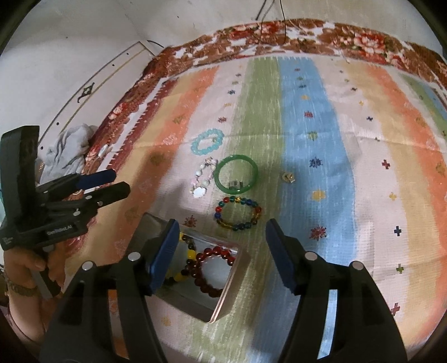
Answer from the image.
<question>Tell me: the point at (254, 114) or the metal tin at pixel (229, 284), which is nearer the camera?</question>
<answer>The metal tin at pixel (229, 284).</answer>
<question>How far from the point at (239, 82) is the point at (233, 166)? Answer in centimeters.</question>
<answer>30.3cm.</answer>
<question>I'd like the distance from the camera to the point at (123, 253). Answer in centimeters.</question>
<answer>26.2cm.</answer>
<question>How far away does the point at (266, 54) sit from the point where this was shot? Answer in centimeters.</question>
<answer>50.7cm.</answer>
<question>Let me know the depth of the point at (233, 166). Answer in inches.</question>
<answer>11.8in.</answer>
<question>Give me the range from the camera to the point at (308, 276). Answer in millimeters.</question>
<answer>63mm.</answer>
